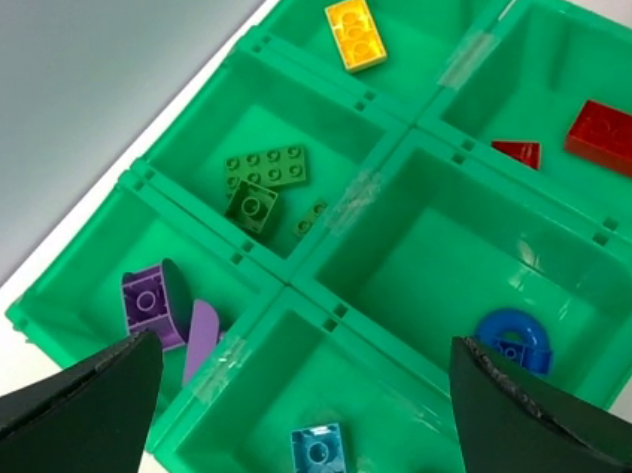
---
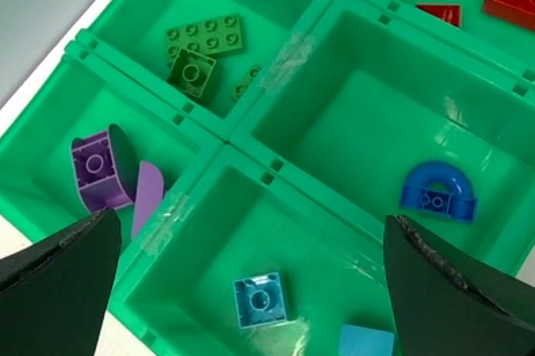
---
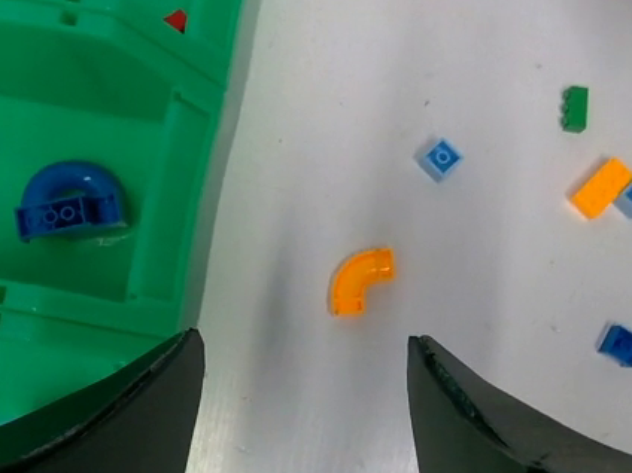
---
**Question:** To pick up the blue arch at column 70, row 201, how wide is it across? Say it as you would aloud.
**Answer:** five centimetres

